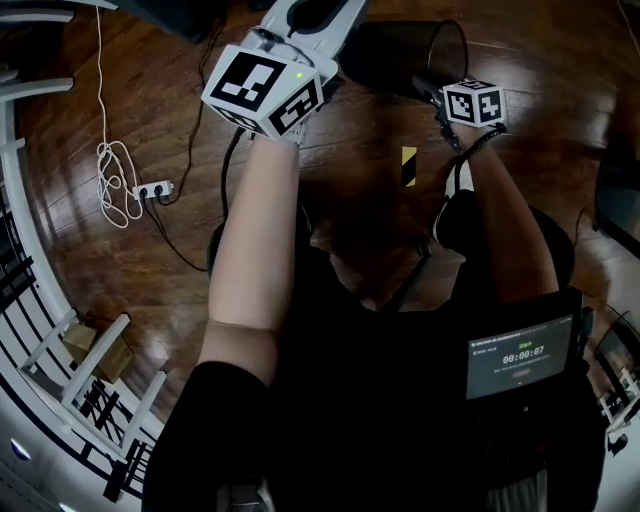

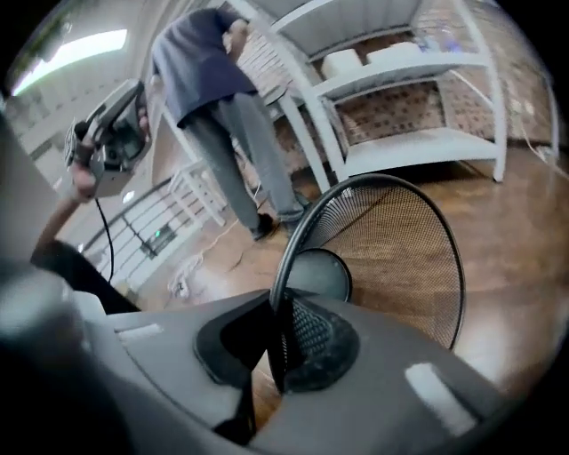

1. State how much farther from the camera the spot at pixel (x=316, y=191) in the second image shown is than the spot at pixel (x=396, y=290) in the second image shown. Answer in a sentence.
The extra depth of the spot at pixel (x=316, y=191) in the second image shown over the spot at pixel (x=396, y=290) in the second image shown is 724mm.
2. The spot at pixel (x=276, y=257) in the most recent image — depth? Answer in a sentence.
From where the picture was taken, the spot at pixel (x=276, y=257) in the most recent image is about 644mm away.
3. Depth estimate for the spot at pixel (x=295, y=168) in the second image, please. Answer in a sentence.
The spot at pixel (x=295, y=168) in the second image appears at a camera distance of 1433mm.
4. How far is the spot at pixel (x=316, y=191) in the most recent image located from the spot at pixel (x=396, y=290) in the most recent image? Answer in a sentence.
The Euclidean distance from the spot at pixel (x=316, y=191) in the most recent image to the spot at pixel (x=396, y=290) in the most recent image measures 842mm.
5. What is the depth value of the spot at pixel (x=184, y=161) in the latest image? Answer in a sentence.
The spot at pixel (x=184, y=161) in the latest image has a depth from the camera of 2172mm.
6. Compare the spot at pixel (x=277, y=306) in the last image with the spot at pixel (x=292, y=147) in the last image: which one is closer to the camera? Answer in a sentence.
Weighing the spot at pixel (x=277, y=306) in the last image against the spot at pixel (x=292, y=147) in the last image for camera distance, the nearer is the spot at pixel (x=277, y=306) in the last image.
